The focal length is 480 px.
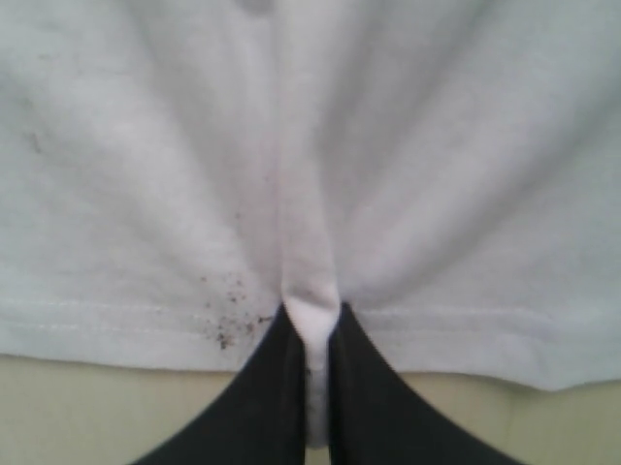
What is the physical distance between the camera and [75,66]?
0.323 feet

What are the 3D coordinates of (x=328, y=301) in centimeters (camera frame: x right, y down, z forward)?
(0.5, 2.2, 11.4)

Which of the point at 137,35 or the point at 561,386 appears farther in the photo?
the point at 561,386

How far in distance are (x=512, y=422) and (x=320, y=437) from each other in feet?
0.22

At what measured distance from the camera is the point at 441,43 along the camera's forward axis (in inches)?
3.71

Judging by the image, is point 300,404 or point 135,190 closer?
point 300,404

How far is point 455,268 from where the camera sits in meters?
0.12

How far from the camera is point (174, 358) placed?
0.13 meters

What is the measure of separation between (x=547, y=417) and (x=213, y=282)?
10.5 cm

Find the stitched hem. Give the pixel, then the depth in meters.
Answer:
(107, 316), 0.125 meters

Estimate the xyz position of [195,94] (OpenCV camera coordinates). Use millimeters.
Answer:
(-24, -24, 101)

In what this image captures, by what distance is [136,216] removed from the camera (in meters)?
0.11

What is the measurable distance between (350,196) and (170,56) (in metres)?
0.05

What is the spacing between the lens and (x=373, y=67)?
0.10 m

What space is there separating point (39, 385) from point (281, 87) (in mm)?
111

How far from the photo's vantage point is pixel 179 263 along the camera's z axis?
0.12 metres

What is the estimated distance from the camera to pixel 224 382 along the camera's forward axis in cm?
13.4

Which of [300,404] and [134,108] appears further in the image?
[134,108]
